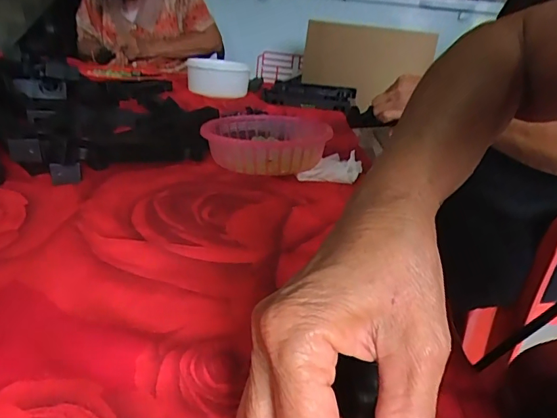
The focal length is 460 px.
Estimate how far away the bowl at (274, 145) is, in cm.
63.0
